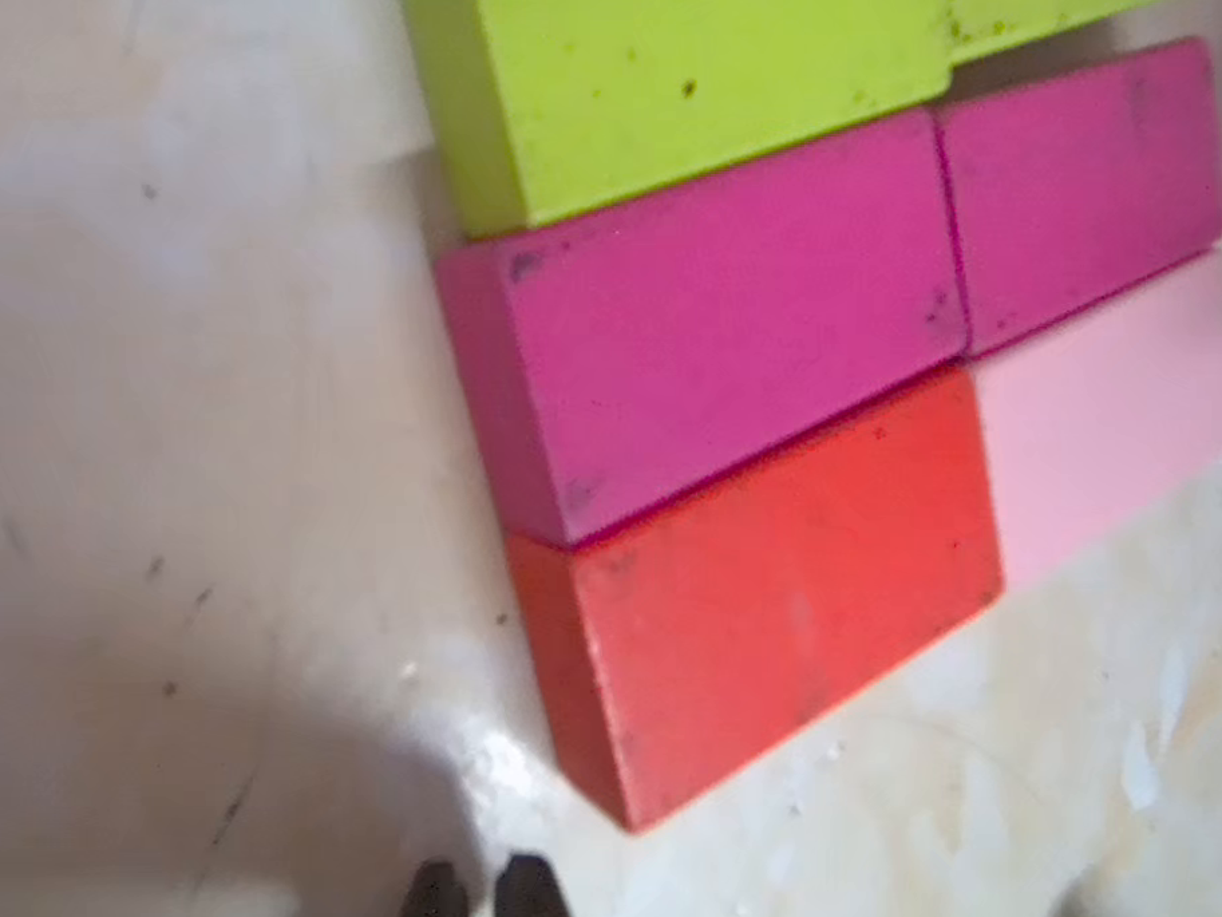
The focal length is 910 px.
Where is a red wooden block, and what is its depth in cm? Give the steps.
Location: (760, 596)
Endpoints: (727, 476), (819, 715)
Size in the image = sqrt((819 - 727)^2 + (715 - 476)^2) = 256 px
Actual size ≈ 3.0 cm
Distance = focal length * actual size / size in the image = 910 * 3.0 / 256 = 10.7 cm
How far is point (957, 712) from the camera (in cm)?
13.6
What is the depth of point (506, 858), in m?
0.102
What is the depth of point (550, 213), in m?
0.083
